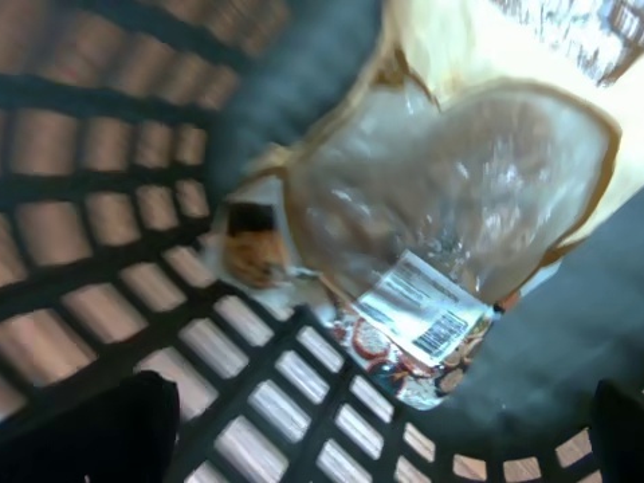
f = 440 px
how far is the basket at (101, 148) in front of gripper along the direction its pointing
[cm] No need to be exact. 8 cm
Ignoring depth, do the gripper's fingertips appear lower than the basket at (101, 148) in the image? yes
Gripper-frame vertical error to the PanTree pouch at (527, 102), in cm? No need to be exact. 4 cm up
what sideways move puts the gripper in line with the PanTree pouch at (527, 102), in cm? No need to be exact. 7 cm to the right
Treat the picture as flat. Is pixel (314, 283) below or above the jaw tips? above
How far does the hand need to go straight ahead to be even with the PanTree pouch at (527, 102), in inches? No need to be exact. 5 in
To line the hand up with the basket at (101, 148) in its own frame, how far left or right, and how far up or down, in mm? 99 mm to the left, then 34 mm up
